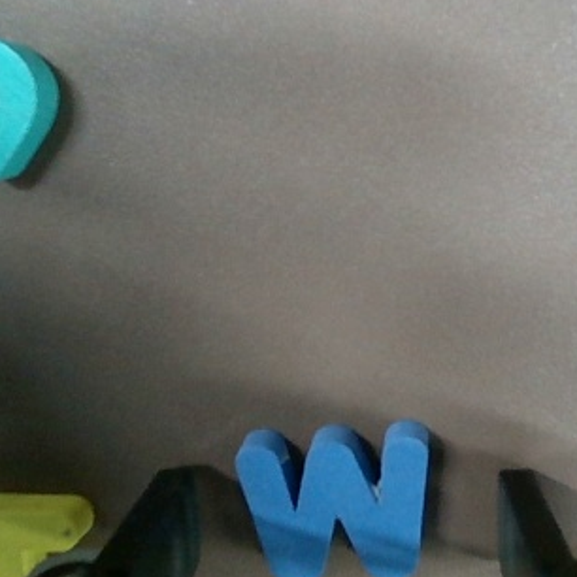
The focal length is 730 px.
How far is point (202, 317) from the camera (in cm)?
14.9
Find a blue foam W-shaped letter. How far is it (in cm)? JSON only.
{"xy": [340, 498], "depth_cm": 14.5}
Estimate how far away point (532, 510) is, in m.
0.134
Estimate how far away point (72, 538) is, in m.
0.151
